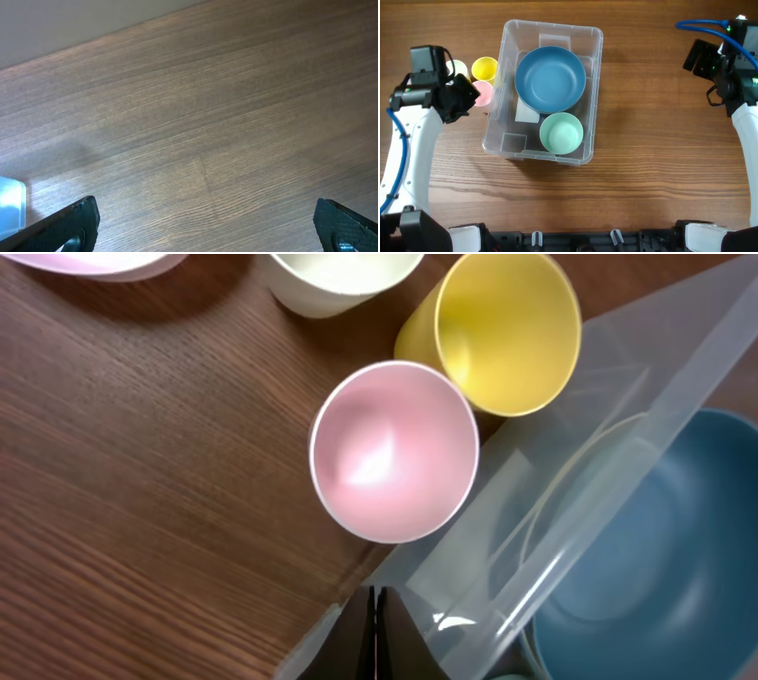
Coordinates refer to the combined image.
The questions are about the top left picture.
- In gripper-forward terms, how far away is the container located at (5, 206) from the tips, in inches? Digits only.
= 6
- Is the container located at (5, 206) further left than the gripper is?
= Yep.
